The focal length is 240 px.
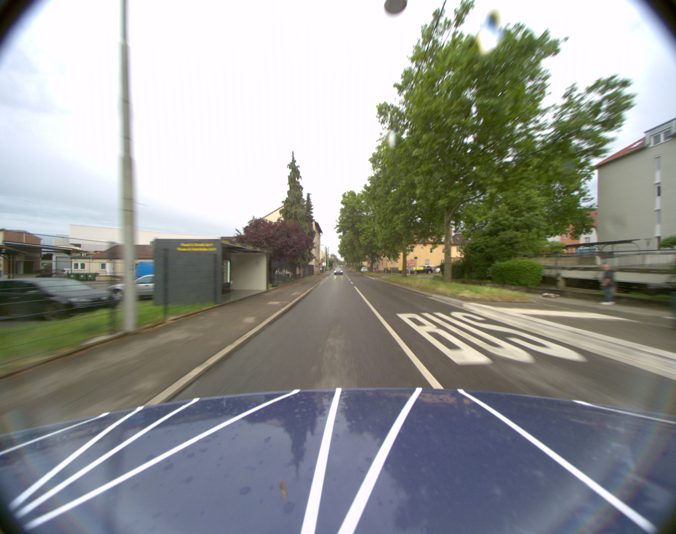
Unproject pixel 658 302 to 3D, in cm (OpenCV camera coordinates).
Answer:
(1160, 119, 862)

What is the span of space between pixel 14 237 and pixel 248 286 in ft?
196

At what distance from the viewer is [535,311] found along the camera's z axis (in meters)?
7.98

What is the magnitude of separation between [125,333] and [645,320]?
13.9 m

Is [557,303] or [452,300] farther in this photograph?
[557,303]

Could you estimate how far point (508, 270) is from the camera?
1614 cm

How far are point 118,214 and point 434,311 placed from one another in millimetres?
9122

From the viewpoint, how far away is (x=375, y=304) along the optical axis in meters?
10.5

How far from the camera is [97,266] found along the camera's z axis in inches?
1709

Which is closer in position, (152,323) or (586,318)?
(152,323)

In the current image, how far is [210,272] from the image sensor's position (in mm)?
8686

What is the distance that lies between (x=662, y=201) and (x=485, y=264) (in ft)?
68.1

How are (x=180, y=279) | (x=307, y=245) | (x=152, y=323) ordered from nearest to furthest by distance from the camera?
(x=152, y=323), (x=180, y=279), (x=307, y=245)

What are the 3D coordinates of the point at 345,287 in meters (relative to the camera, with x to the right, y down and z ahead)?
(0.56, 1.45, 19.54)

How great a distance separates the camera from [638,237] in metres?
25.1

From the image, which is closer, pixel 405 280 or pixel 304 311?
pixel 304 311

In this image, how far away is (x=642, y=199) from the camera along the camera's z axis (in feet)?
81.4

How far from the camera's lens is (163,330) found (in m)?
5.90

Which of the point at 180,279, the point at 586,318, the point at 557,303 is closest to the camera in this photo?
the point at 586,318

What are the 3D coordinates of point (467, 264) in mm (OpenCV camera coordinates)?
(12132, -469, 22471)

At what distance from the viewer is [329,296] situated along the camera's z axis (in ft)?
46.3

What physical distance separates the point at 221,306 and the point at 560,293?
1637cm

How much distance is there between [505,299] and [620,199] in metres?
31.8
